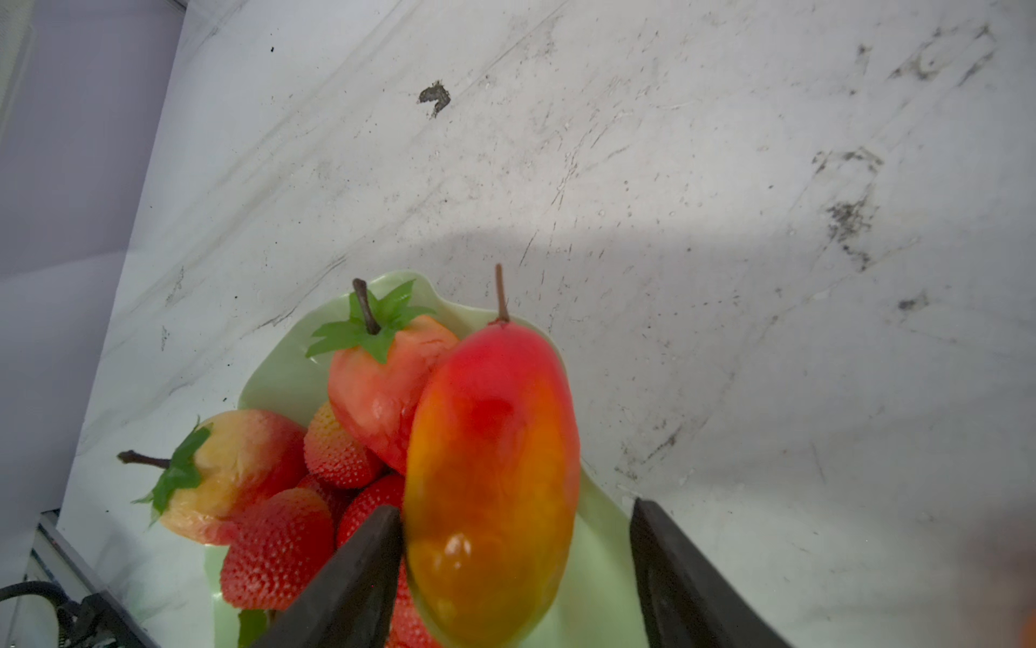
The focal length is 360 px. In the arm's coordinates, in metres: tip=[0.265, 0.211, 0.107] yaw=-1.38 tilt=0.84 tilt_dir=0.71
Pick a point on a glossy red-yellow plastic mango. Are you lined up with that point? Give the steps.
Glossy red-yellow plastic mango: pixel (493, 448)
Going straight down, the gripper lands at: (507, 521)
Gap right in the picture ≈ 0.002 m
Gap up in the picture ≈ 0.018 m
Picture right, in the arm's axes = (cos(yaw), sin(yaw)) = (cos(-1.38), sin(-1.38)) = (0.190, -0.982)
Picture up, in the arm's axes = (-sin(yaw), cos(yaw)) = (0.982, 0.190)
Move = gap right × picture right + gap up × picture up = 0.002 × (0.190, -0.982) + 0.018 × (0.982, 0.190) = (0.018, 0.001) m
Target = tip + move = (0.265, 0.211) + (0.018, 0.001) = (0.283, 0.212) m
Length of the move = √(0.018² + 0.001²) = 0.018 m
Lined up (within 0.02 m)? 0.018 < 0.02, so yes
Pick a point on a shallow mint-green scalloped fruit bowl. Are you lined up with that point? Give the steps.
Shallow mint-green scalloped fruit bowl: pixel (280, 371)
Going straight down, the gripper lands at: (507, 521)
Gap right in the picture ≈ -0.156 m
Gap up in the picture ≈ 0.046 m
Picture right, in the arm's axes = (cos(yaw), sin(yaw)) = (cos(-1.38), sin(-1.38)) = (0.190, -0.982)
Picture up, in the arm's axes = (-sin(yaw), cos(yaw)) = (0.982, 0.190)
Move = gap right × picture right + gap up × picture up = -0.156 × (0.190, -0.982) + 0.046 × (0.982, 0.190) = (0.016, 0.162) m
Target = tip + move = (0.265, 0.211) + (0.016, 0.162) = (0.281, 0.373) m
Length of the move = √(0.016² + 0.162²) = 0.163 m
Lined up (within 0.02 m)? 0.163 ≥ 0.02, so no
